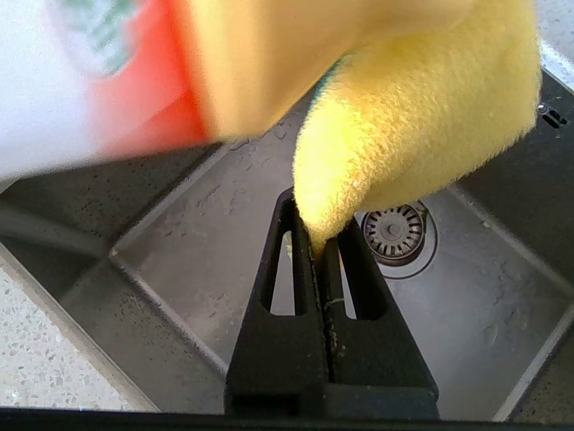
> For this image, determine the depth of the spot at pixel x=158, y=296. Reply in plain English.
17.6 inches or so.
> For this image, determine the depth of the drain strainer at x=395, y=230. Reply in plain English.
20.5 inches or so.
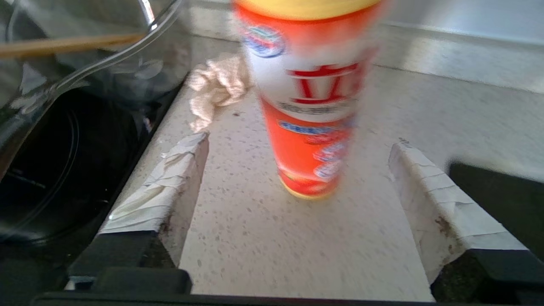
> For this image, determine the depth of the beige rag at x=216, y=89. Reply in plain English.
12.1 inches or so.
> For this image, determine the depth of the spot at pixel x=245, y=256. Reply in plain English.
9.2 inches or so.
